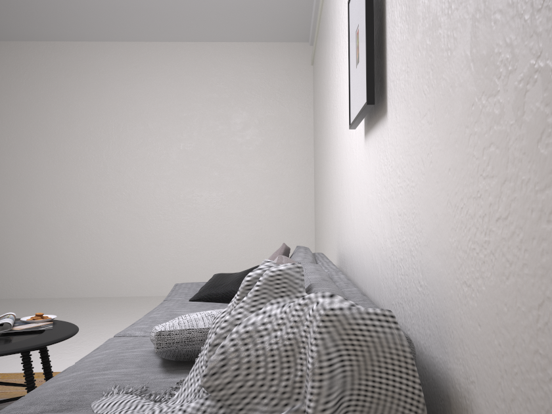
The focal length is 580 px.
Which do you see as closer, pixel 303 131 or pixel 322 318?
pixel 322 318

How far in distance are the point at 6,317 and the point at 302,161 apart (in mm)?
4982

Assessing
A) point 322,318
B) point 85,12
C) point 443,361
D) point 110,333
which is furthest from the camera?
point 85,12

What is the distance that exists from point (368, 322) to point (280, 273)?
0.32 metres

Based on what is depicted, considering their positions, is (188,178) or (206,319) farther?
(188,178)

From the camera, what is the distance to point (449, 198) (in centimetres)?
124

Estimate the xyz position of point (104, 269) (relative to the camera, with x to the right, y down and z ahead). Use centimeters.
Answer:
(-214, 78, 746)

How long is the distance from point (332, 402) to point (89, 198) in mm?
6824

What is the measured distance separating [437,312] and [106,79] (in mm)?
6909

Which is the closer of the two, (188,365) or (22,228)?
(188,365)

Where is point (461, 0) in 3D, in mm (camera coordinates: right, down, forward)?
(369, -411, 1138)

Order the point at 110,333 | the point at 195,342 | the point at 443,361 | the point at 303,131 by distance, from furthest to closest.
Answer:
the point at 303,131
the point at 110,333
the point at 195,342
the point at 443,361

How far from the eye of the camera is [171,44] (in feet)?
24.6

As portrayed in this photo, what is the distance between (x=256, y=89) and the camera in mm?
7469

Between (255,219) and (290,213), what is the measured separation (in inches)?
18.0

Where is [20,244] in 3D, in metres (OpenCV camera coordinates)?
(-3.18, 0.46, 7.49)

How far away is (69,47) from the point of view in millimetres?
7523

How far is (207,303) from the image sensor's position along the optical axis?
341 centimetres

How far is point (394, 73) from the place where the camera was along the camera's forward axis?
1.86 meters

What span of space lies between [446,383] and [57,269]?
22.8 feet

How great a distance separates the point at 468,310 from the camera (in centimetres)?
111

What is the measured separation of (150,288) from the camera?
7.44 metres

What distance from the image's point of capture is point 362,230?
2.70 m
